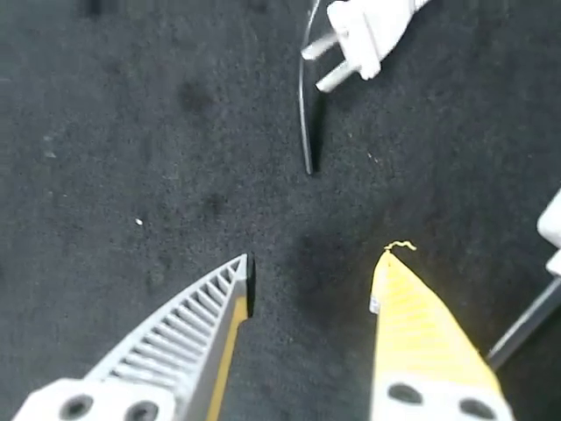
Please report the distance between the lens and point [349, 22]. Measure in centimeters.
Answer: Roughly 11.8 centimeters
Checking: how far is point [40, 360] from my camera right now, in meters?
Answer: Roughly 0.163 meters
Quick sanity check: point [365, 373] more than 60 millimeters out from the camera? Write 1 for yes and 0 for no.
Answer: 1
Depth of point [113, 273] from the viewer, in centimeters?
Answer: Roughly 15.7 centimeters
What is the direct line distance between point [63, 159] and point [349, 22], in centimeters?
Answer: Roughly 12.4 centimeters
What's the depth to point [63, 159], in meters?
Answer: Roughly 0.166 meters
